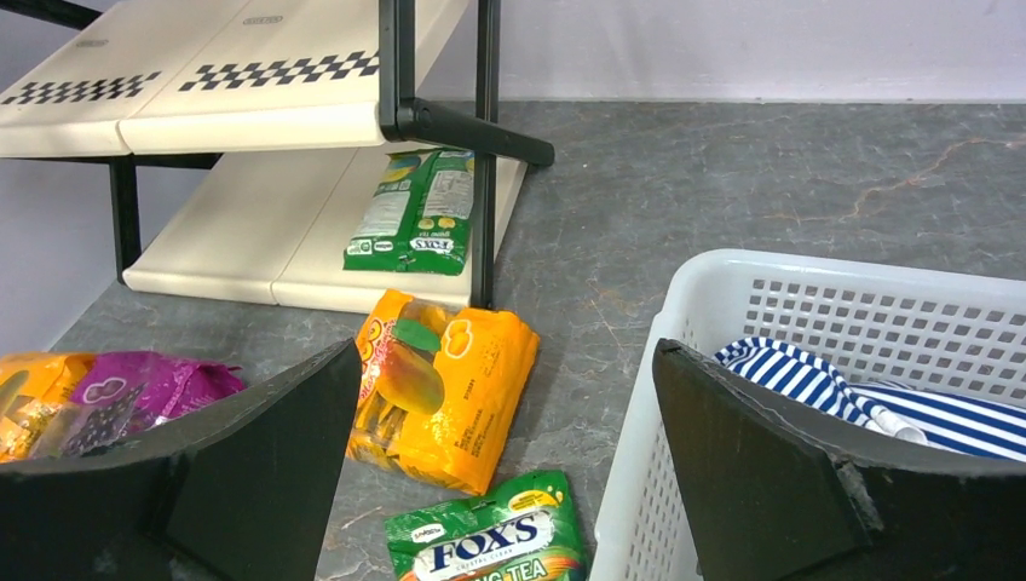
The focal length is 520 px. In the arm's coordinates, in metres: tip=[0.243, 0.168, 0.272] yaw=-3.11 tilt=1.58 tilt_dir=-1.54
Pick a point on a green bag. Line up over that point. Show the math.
Green bag: at (500, 535)
Spot straight below the gripper: (600, 561)
Gap right in the picture: about -0.064 m
Gap up in the picture: about 0.015 m
Picture right, in the arm's axes = (cos(yaw), sin(yaw)) = (cos(-3.11), sin(-3.11)) = (-1.000, -0.032)
Picture up, in the arm's axes = (-sin(yaw), cos(yaw)) = (0.032, -1.000)
Move = gap right * picture right + gap up * picture up = -0.064 * (-1.000, -0.032) + 0.015 * (0.032, -1.000) = (0.064, -0.013) m
Goal = tip + move = (0.243, 0.168) + (0.064, -0.013) = (0.307, 0.155) m
Length of the move = sqrt(0.064^2 + (-0.013)^2) = 0.065 m
Lined up to begin with (within 0.02 m)? 0.065 >= 0.02, so no
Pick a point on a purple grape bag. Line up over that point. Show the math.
Purple grape bag: at (144, 387)
Spot straight below the gripper: (600, 561)
Gap right in the picture: about -0.362 m
Gap up in the picture: about 0.135 m
Picture right, in the arm's axes = (cos(yaw), sin(yaw)) = (cos(-3.11), sin(-3.11)) = (-1.000, -0.032)
Picture up, in the arm's axes = (-sin(yaw), cos(yaw)) = (0.032, -1.000)
Move = gap right * picture right + gap up * picture up = -0.362 * (-1.000, -0.032) + 0.135 * (0.032, -1.000) = (0.366, -0.123) m
Goal = tip + move = (0.243, 0.168) + (0.366, -0.123) = (0.609, 0.045) m
Length of the move = sqrt(0.366^2 + (-0.123)^2) = 0.386 m
Lined up to begin with (within 0.02 m)? 0.386 >= 0.02, so no
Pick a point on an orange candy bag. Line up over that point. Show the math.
Orange candy bag: at (447, 357)
Spot straight below the gripper: (600, 561)
Gap right in the picture: about -0.091 m
Gap up in the picture: about 0.126 m
Picture right, in the arm's axes = (cos(yaw), sin(yaw)) = (cos(-3.11), sin(-3.11)) = (-1.000, -0.032)
Picture up, in the arm's axes = (-sin(yaw), cos(yaw)) = (0.032, -1.000)
Move = gap right * picture right + gap up * picture up = -0.091 * (-1.000, -0.032) + 0.126 * (0.032, -1.000) = (0.095, -0.123) m
Goal = tip + move = (0.243, 0.168) + (0.095, -0.123) = (0.338, 0.045) m
Length of the move = sqrt(0.095^2 + (-0.123)^2) = 0.155 m
Lined up to begin with (within 0.02 m)? 0.155 >= 0.02, so no
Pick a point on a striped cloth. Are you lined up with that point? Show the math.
Striped cloth: at (963, 424)
Spot straight below the gripper: (600, 561)
Gap right in the picture: about 0.211 m
Gap up in the picture: about 0.042 m
Picture right, in the arm's axes = (cos(yaw), sin(yaw)) = (cos(-3.11), sin(-3.11)) = (-1.000, -0.032)
Picture up, in the arm's axes = (-sin(yaw), cos(yaw)) = (0.032, -1.000)
Move = gap right * picture right + gap up * picture up = 0.211 * (-1.000, -0.032) + 0.042 * (0.032, -1.000) = (-0.210, -0.049) m
Goal = tip + move = (0.243, 0.168) + (-0.210, -0.049) = (0.033, 0.119) m
Length of the move = sqrt((-0.210)^2 + (-0.049)^2) = 0.216 m
Lined up (within 0.02 m)? 0.216 >= 0.02, so no
